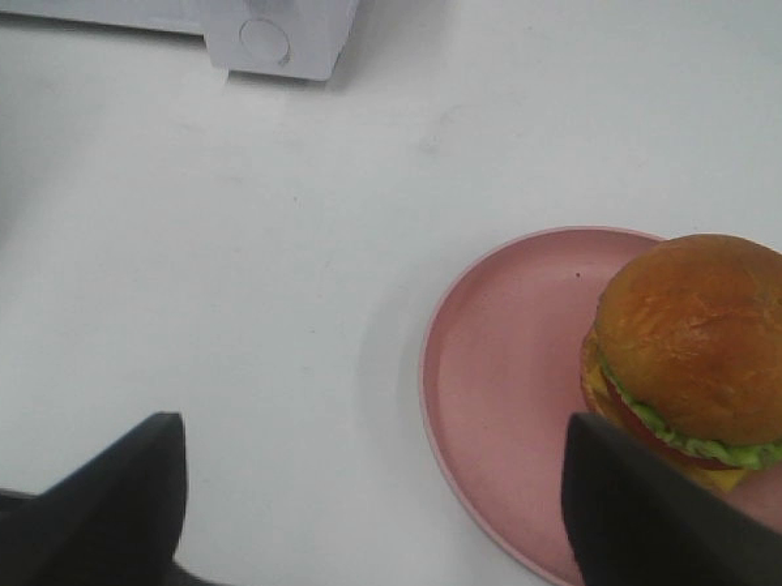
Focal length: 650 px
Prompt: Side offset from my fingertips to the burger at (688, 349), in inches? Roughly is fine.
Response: Right: 5 in

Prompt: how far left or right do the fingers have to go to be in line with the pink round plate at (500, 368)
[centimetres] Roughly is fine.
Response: Right: 8 cm

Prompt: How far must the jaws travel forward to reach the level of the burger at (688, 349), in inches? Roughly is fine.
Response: 6 in

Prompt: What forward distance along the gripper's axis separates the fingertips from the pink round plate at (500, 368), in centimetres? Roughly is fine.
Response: 23 cm

